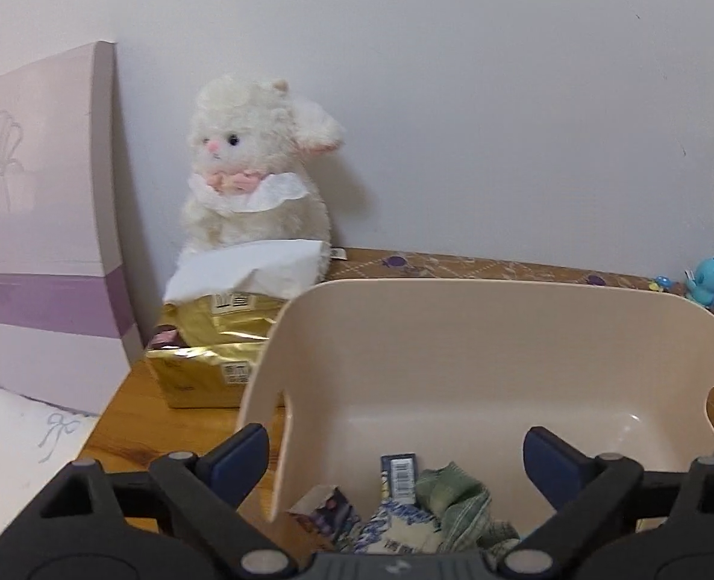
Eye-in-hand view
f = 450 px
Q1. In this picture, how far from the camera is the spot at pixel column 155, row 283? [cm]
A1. approximately 64.5 centimetres

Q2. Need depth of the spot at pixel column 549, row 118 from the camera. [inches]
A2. approximately 17.5 inches

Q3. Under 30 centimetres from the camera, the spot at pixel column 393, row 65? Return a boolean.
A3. false

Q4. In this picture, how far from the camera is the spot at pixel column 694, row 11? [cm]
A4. approximately 32.7 centimetres

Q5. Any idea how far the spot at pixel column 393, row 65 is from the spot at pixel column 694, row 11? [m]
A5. approximately 0.364 metres

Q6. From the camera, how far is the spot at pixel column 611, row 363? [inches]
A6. approximately 11.9 inches

